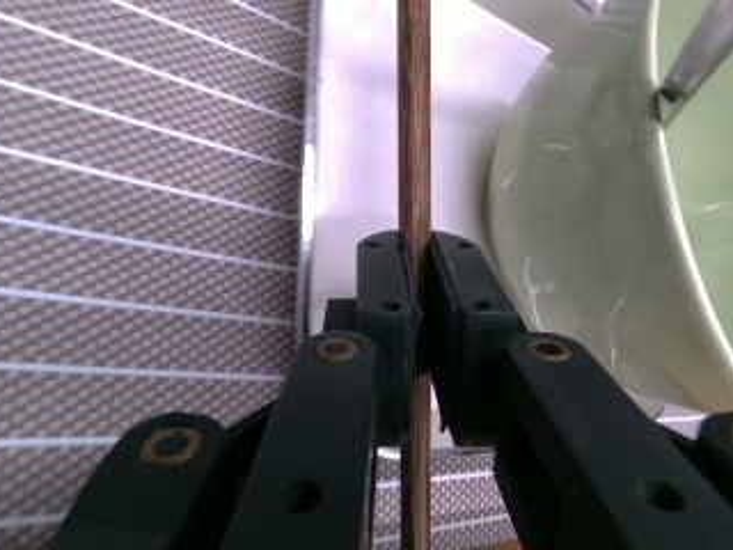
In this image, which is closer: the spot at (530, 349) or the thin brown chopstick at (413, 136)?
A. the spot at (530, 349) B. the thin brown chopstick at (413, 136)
A.
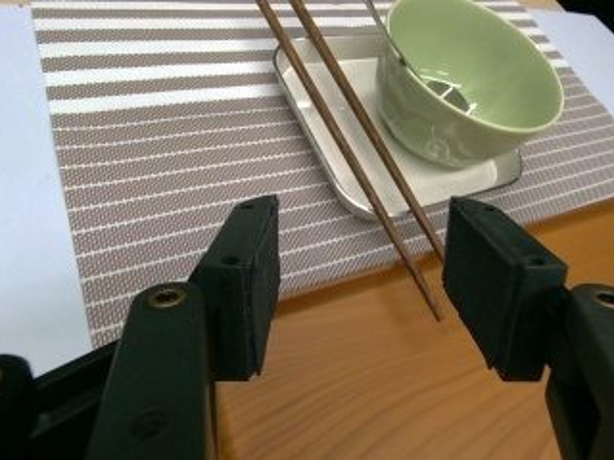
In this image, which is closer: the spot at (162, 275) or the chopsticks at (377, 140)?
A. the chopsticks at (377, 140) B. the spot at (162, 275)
B.
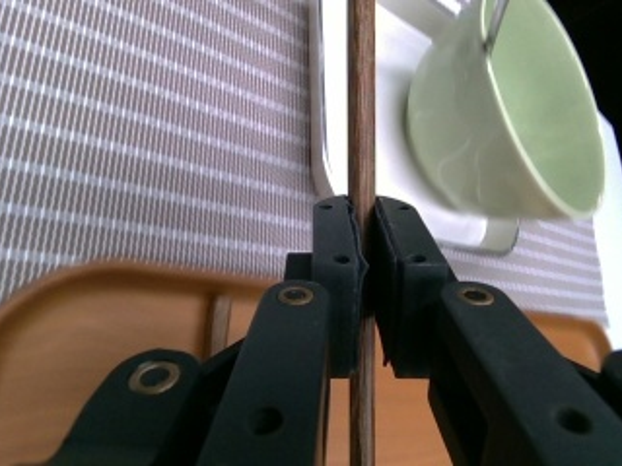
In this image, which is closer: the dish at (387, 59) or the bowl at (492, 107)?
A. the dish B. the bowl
B.
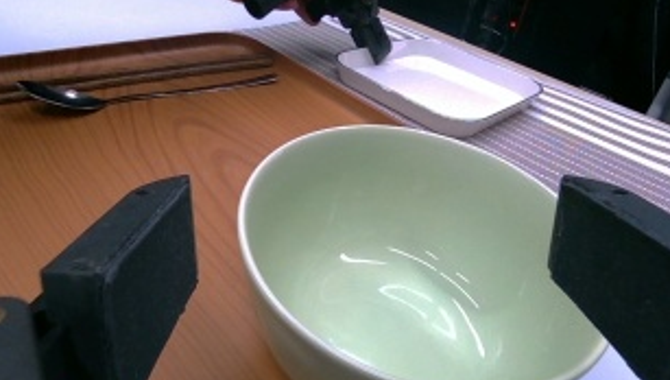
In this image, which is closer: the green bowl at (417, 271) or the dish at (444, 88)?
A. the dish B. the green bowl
B.
